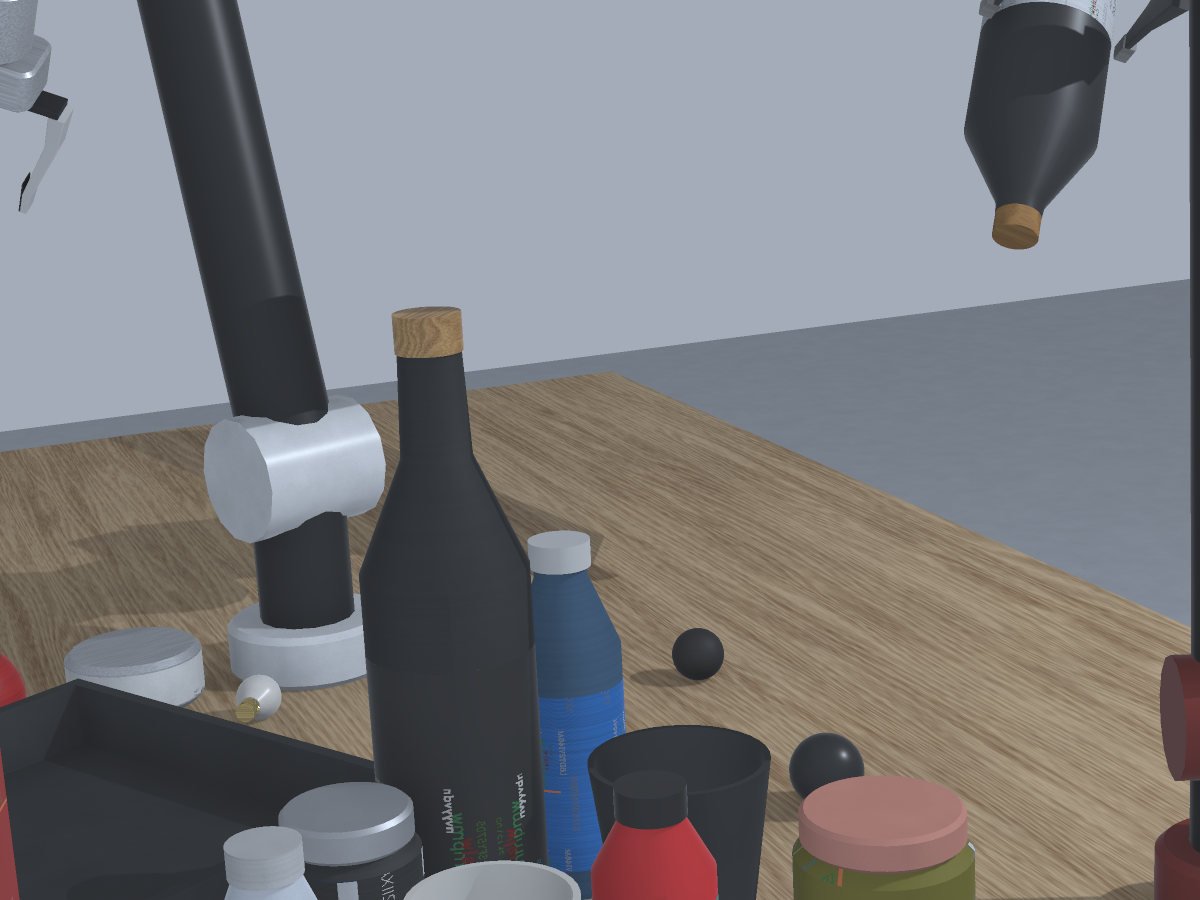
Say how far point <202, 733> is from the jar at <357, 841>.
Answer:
0.33 m
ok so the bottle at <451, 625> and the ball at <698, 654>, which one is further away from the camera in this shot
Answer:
the ball
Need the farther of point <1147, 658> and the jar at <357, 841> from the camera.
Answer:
point <1147, 658>
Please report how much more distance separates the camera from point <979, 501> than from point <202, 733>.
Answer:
3.09 m
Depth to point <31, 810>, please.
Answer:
1.15 m
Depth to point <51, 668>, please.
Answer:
1.39 m
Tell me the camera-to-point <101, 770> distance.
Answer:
1.20 m
